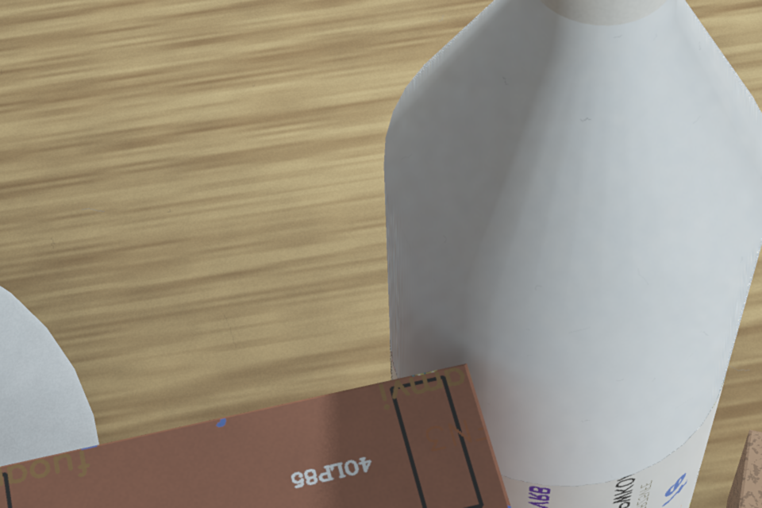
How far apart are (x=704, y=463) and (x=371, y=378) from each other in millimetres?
120

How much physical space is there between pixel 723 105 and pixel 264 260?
31.7 centimetres

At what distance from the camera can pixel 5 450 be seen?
61.9 centimetres

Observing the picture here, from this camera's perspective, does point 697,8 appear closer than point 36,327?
No

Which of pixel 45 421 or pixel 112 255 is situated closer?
pixel 45 421

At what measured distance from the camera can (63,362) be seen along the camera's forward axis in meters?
0.63

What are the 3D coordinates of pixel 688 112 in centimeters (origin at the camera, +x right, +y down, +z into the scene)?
(6.2, -2.9, 36.8)

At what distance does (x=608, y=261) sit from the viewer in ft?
1.23

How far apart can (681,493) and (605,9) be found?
0.19 m

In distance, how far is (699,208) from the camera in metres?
0.38

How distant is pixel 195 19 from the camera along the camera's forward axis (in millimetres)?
737

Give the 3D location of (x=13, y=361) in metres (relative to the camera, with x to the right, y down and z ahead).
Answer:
(-0.129, 0.038, 0.633)

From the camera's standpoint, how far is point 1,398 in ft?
2.06

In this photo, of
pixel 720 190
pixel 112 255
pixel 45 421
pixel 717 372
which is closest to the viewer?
pixel 720 190

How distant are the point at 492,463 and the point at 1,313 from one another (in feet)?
0.98

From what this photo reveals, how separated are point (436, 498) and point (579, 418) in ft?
0.16

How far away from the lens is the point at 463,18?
2.409 ft

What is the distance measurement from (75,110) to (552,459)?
1.107 ft

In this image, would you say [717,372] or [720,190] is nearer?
[720,190]

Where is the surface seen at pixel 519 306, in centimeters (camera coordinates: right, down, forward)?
(2.9, 1.1, 38.4)

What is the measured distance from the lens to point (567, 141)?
1.192ft

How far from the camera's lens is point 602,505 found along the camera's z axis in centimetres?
45.9

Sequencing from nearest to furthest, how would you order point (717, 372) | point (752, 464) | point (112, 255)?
point (717, 372)
point (752, 464)
point (112, 255)
